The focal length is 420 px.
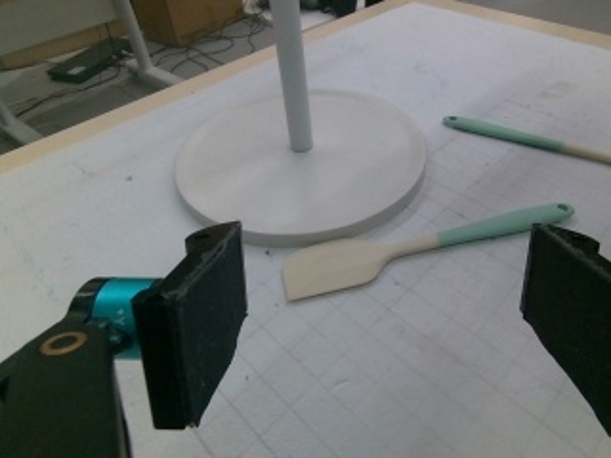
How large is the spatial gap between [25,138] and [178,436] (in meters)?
1.671

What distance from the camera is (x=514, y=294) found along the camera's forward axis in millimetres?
239

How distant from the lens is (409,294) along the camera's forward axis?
0.248 metres

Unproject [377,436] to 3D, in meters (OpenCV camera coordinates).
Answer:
(0.034, 0.098, 0.194)

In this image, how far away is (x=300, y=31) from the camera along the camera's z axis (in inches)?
11.20

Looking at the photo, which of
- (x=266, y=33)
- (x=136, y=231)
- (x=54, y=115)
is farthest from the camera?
(x=266, y=33)

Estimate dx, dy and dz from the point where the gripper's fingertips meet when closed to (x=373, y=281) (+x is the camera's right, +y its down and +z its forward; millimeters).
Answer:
(23, 26, 146)

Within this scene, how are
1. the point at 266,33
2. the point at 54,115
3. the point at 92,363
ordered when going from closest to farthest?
the point at 92,363 → the point at 54,115 → the point at 266,33

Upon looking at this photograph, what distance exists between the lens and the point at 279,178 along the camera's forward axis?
32.4 centimetres

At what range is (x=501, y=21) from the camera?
0.547 metres

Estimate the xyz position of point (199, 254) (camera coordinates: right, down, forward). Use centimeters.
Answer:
(-2.0, 0.5, 8.2)

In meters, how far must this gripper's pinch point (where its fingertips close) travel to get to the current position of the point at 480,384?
0.136

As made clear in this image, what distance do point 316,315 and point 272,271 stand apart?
45 mm

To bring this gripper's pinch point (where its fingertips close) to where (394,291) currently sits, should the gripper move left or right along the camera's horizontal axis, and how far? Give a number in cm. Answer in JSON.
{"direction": "right", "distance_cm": 3.4}

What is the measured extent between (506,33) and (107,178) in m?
0.502

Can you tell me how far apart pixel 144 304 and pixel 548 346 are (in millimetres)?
83

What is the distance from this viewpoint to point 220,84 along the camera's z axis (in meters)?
0.472

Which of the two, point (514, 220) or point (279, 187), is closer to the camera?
point (514, 220)

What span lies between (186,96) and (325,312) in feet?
1.067

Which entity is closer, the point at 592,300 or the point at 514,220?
the point at 592,300

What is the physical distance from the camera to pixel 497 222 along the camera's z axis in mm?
274

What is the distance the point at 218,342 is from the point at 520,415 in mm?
177

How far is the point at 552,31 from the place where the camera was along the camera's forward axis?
1.693ft

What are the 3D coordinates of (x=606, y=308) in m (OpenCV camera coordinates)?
(0.053, 0.014, 0.069)

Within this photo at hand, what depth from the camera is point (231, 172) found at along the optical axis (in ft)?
1.100

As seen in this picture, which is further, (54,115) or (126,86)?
(126,86)

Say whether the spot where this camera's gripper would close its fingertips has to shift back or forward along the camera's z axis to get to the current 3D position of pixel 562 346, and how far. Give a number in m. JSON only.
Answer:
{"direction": "back", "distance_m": 0.030}
